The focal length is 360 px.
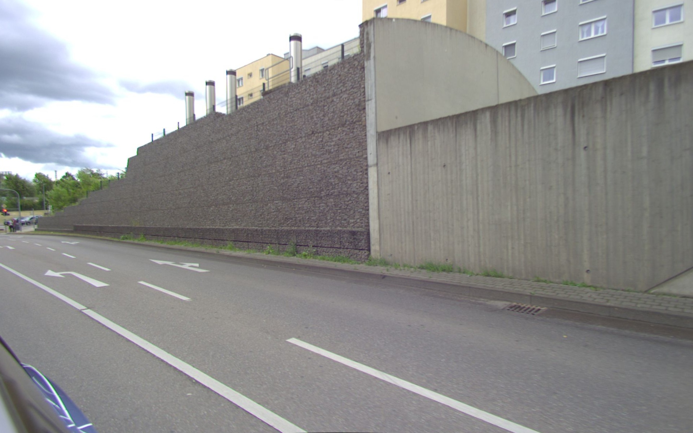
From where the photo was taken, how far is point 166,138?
21.5 meters

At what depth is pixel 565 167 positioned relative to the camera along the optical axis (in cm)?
605

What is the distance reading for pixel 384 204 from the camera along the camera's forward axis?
8831 millimetres

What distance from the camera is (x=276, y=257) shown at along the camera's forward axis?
11.5 meters

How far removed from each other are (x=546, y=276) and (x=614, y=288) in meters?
0.97

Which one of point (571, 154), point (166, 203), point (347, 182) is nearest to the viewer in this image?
point (571, 154)

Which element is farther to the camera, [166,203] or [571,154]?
[166,203]

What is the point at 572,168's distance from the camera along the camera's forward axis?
5.99 m

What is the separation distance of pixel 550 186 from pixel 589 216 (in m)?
0.75

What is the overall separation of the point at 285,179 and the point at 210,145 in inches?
257

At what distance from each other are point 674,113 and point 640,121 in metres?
0.37

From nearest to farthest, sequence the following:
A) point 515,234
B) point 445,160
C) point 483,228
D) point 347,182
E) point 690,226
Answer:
point 690,226
point 515,234
point 483,228
point 445,160
point 347,182

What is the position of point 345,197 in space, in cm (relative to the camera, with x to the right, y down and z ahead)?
(12, -50, 1014)

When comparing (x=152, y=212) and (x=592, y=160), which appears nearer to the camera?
(x=592, y=160)

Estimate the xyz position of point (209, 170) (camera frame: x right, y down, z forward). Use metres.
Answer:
(-6.17, -2.04, 16.84)

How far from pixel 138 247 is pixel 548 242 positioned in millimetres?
20527

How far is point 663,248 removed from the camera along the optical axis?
17.1ft

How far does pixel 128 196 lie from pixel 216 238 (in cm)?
1454

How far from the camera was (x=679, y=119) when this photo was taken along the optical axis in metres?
5.06

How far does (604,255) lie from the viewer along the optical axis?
573 centimetres

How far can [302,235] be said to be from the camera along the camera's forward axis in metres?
11.1

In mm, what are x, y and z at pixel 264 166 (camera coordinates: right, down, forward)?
(-2865, -1763, 13404)

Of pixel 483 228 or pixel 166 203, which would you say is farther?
pixel 166 203
